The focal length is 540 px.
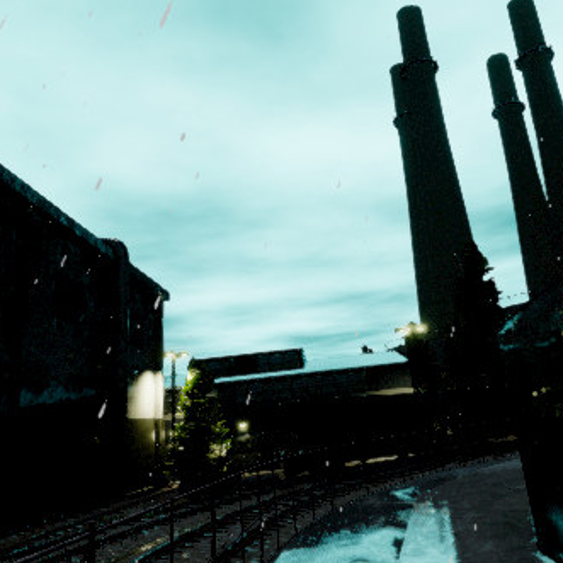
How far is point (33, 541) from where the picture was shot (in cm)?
1925

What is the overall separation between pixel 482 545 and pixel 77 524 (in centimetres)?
1740

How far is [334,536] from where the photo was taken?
14933 mm

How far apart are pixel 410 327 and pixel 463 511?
93.8ft

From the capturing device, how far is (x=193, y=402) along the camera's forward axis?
44803mm

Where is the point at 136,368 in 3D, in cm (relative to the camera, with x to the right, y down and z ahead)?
(-1070, 659, 4335)

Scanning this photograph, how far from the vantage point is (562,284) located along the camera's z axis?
496cm

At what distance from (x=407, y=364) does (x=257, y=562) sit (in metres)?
37.3

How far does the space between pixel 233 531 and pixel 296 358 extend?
35.6 metres

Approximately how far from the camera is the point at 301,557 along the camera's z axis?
1303cm

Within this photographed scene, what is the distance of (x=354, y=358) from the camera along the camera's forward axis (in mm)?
57353

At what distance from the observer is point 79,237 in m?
33.6

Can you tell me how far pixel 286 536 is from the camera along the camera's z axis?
50.8 ft

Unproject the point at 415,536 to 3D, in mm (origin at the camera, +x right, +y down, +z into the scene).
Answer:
(3193, 5952, 12714)

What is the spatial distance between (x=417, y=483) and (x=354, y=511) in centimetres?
677

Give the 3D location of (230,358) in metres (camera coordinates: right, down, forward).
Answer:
(-4.54, 7.30, 53.22)

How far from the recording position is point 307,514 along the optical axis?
18891mm
